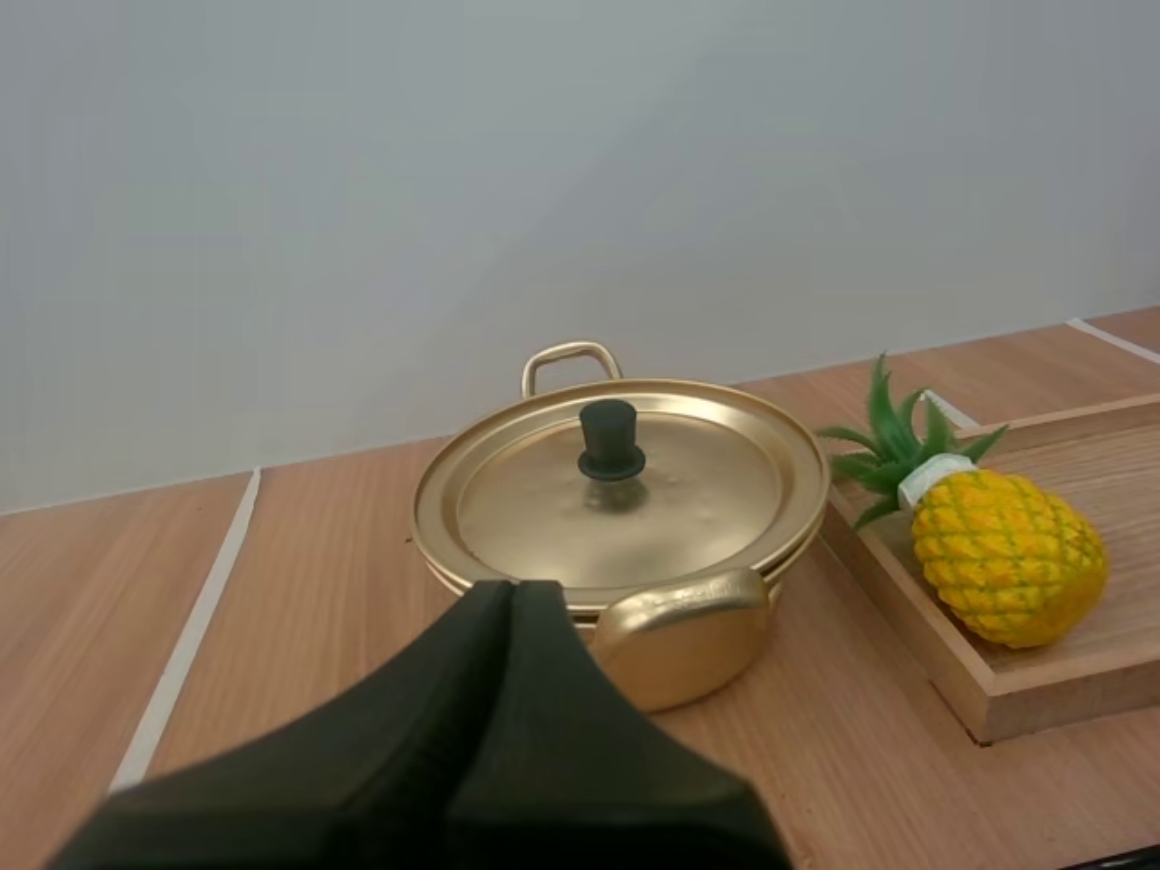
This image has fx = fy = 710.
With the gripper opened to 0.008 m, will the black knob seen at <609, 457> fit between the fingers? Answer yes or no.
No.
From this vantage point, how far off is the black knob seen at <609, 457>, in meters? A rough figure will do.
The camera is 0.28 m from the black knob seen at <609, 457>.
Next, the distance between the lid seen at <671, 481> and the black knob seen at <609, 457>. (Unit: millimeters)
Straight line: 26 mm.
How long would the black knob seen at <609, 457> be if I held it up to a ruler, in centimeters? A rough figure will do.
It measures roughly 3 cm.
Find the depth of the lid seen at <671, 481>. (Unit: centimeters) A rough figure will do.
28 cm or so.
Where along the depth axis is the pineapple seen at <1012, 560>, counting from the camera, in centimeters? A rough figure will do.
It's 24 cm away.
